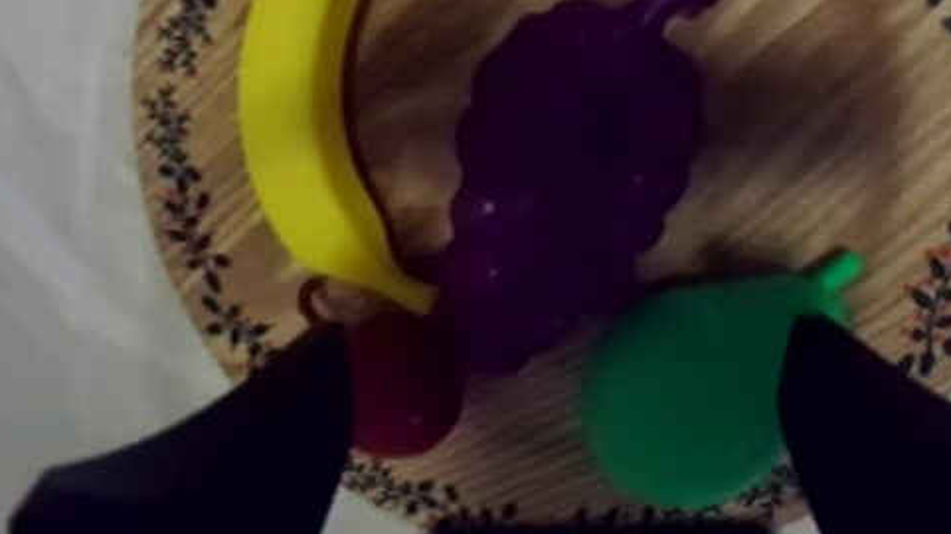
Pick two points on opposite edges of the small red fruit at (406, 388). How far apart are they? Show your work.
Physical span ≈ 5.0 cm
Opposite edges: (402, 310), (410, 456)
Span in the image = √((410 - 402)² + (456 - 310)²) = 146 px
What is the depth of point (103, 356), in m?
0.316
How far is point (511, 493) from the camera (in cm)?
27.9
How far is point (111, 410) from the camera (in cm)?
32.4
